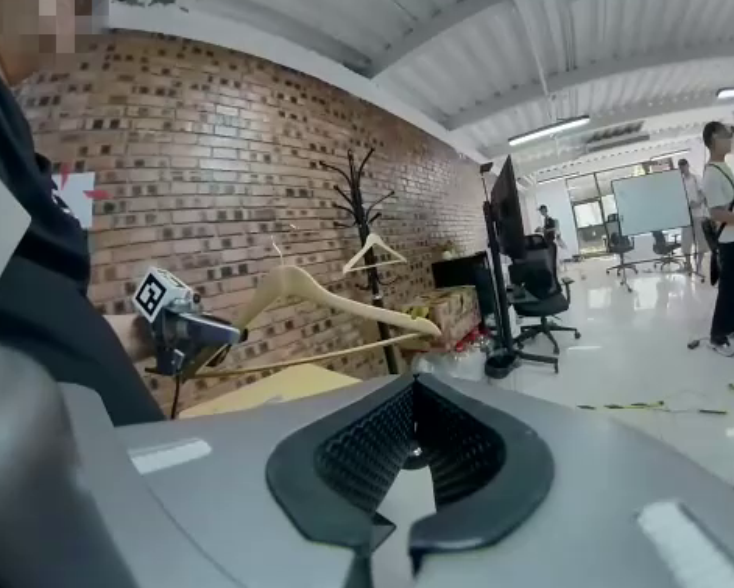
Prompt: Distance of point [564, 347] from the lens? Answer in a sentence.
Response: The distance between the lens and point [564, 347] is 1.70 meters.

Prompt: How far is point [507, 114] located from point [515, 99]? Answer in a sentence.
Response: The segment joining point [507, 114] and point [515, 99] has a length of 0.60 meters.

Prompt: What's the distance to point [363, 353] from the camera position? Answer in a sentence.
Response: Looking through the camera, point [363, 353] is about 1.48 meters away.

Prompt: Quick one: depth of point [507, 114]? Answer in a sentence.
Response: The range from the camera to point [507, 114] is 2.29 meters.

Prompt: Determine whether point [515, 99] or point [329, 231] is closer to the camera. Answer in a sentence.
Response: Between point [515, 99] and point [329, 231], the one closer to the camera is point [329, 231].

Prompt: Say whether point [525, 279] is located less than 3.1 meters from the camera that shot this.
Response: Yes

